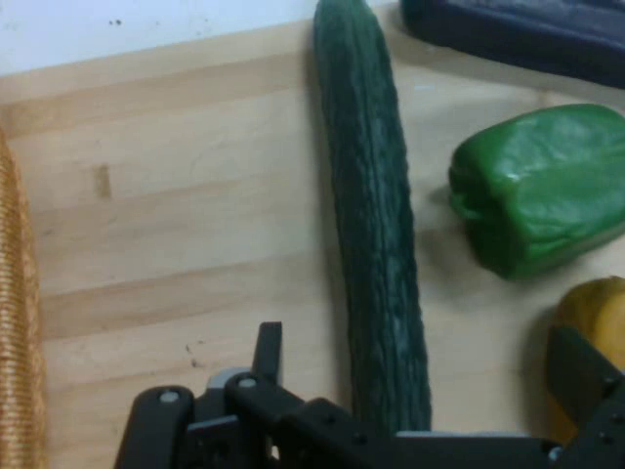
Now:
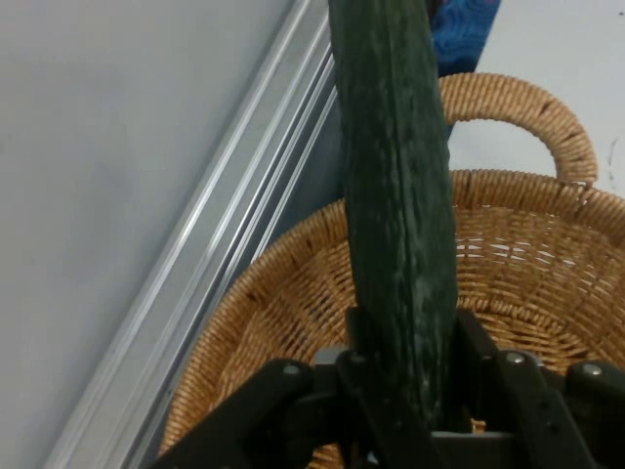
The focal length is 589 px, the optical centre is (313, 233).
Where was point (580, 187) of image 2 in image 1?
out of view
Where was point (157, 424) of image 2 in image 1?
out of view
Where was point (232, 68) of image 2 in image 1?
out of view
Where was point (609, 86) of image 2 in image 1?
out of view
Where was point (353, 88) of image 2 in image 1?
moved
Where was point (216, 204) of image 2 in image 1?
out of view
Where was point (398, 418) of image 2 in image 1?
on the gripper
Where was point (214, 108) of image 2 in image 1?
out of view
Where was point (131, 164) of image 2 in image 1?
out of view
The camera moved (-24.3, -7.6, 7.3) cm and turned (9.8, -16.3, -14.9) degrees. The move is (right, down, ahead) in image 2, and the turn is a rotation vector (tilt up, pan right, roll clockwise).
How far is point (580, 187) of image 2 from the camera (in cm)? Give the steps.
Match in image 1: out of view, so can't triangulate
Depth by eye ≈ 27.7 cm
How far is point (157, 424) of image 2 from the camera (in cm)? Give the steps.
Match in image 1: out of view, so can't triangulate
Depth by eye ≈ 36.8 cm
